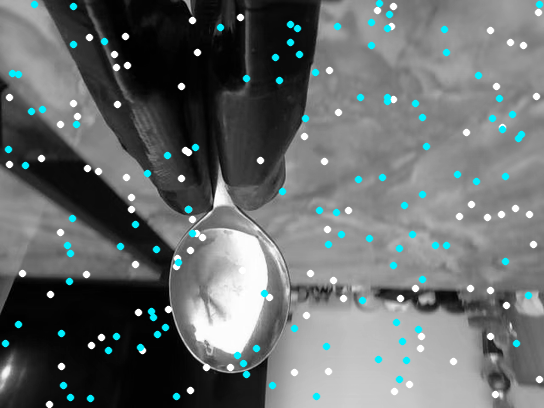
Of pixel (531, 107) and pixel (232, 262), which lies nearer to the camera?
Pixel (232, 262)
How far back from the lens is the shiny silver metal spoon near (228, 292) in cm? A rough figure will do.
12 centimeters
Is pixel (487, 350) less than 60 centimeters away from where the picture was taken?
No
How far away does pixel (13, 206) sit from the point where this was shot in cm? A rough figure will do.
53 centimeters
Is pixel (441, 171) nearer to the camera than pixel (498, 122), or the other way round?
Pixel (498, 122)
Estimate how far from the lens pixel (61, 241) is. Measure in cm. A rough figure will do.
68 centimeters
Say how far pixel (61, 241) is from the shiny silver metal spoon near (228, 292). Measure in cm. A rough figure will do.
70 centimeters
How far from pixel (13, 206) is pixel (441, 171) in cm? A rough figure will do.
61 centimeters
